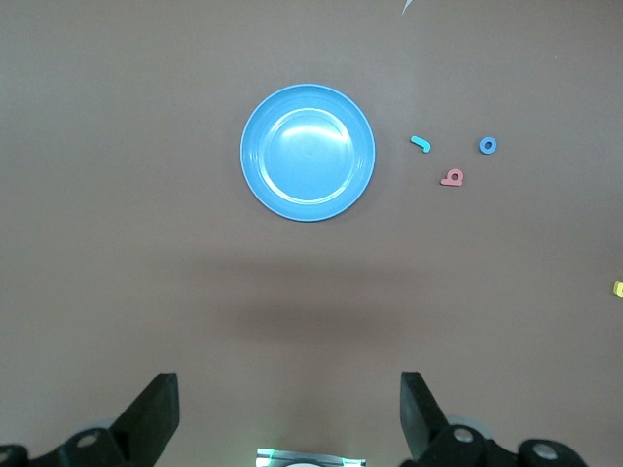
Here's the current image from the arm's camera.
> Is the surface at (x=481, y=309) less than 35 centimeters away from where the picture was taken? Return a boolean.
false
> So how far away from us is the surface at (x=57, y=317) in this picture, in centimeters? Reply in plain English.
Looks like 62.7 centimeters.
> How far from the camera would you say the surface at (x=540, y=182) is, in centimeters? Reply in plain English.
Its depth is about 57.9 centimeters.
> Could you tell me how far apart the surface at (x=336, y=341) and the surface at (x=540, y=182) really are, in centimeters? Reply in plain English.
Straight line: 40.9 centimeters.
